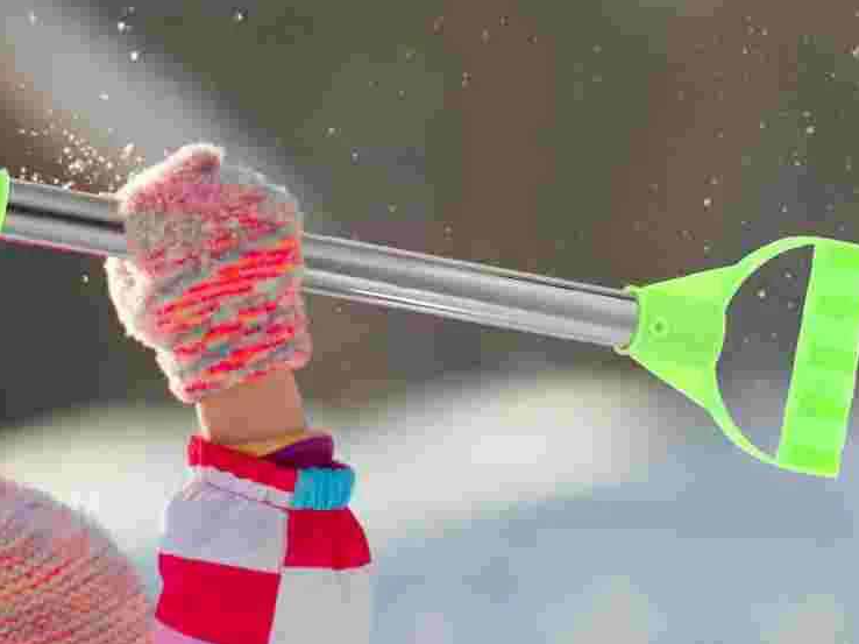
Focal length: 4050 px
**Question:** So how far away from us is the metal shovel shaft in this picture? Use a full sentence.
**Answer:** The estimated depth of the metal shovel shaft from the camera is 1.85 m.

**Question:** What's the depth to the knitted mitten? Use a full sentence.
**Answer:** From where the picture was taken, the knitted mitten is about 1.90 m away.

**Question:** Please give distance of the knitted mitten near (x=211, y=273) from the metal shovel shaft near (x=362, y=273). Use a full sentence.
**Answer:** The distance separating the knitted mitten near (x=211, y=273) and the metal shovel shaft near (x=362, y=273) is roughly 0.08 m.

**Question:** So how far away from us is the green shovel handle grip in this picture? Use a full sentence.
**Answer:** Along the camera's viewing axis, the green shovel handle grip is 1.89 m out.

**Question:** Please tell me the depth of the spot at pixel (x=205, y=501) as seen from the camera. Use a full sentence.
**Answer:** From the lens, the spot at pixel (x=205, y=501) is about 1.94 m away.

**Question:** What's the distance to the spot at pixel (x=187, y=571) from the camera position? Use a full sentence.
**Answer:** From where the picture was taken, the spot at pixel (x=187, y=571) is about 1.94 m away.

